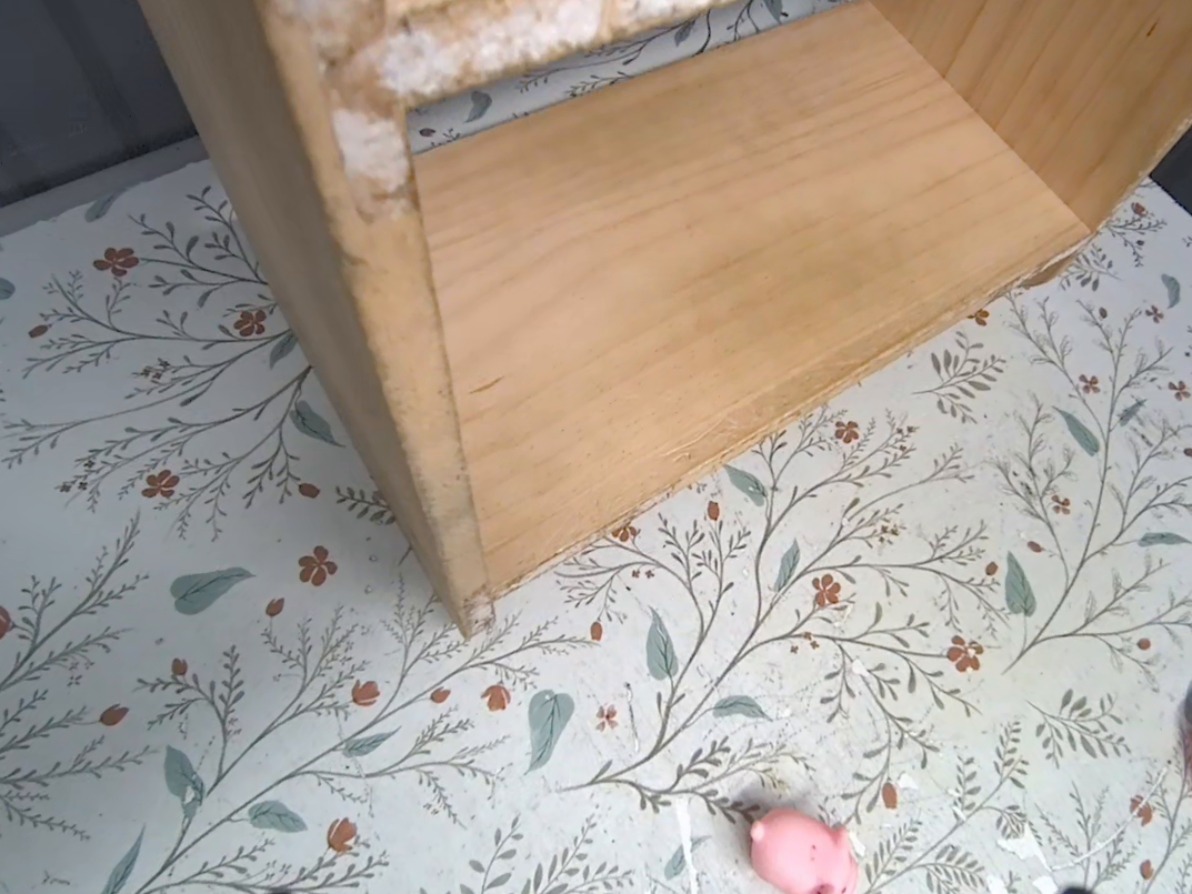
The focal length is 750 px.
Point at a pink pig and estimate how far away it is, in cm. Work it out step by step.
Pixel: (802, 860)
Edges: (751, 840), (857, 879)
Size in the image = √((857 - 751)² + (879 - 840)²) = 113 px
Physical size ≈ 4.5 cm
Distance = focal length × physical size / size in the image = 750 × 4.5 / 113 = 29.9 cm
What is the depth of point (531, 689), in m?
0.338
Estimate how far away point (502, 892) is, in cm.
30.5
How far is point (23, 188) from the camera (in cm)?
41.3
